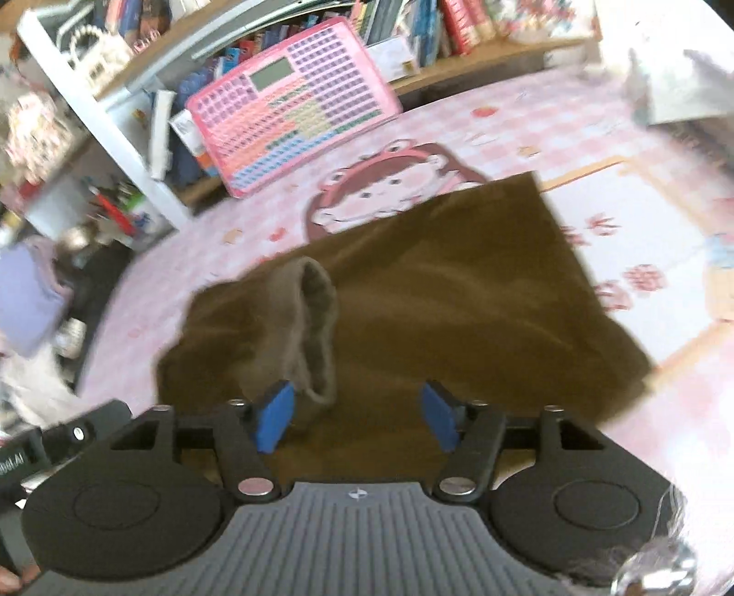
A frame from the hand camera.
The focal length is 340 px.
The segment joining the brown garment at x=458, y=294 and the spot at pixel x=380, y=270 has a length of 2.9 in.
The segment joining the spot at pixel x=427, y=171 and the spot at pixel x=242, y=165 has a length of 13.0 in.
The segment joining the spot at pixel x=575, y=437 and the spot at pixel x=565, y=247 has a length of 7.3 in.
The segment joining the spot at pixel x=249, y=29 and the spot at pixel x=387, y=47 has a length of 9.4 in.
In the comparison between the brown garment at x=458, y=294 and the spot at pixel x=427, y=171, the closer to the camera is the brown garment at x=458, y=294.
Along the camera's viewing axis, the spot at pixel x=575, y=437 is 2.7 in out.
